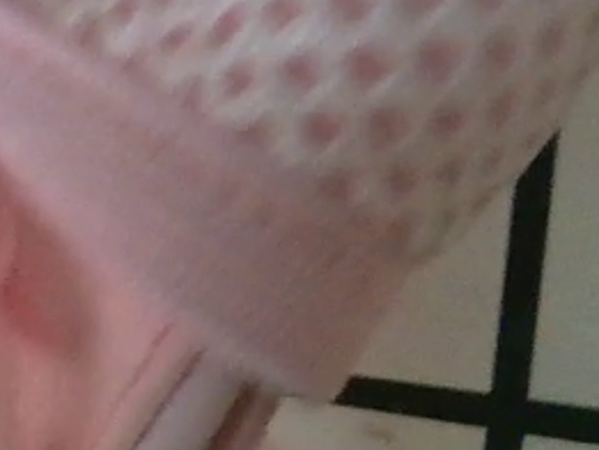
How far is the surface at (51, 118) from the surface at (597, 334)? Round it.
about 7 centimetres
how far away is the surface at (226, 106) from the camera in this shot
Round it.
about 5 centimetres
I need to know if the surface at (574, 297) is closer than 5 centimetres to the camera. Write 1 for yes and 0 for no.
0
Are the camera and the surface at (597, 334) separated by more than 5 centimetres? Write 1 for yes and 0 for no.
1
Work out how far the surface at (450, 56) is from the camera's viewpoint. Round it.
about 5 centimetres
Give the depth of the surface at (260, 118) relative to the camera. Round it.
about 5 centimetres
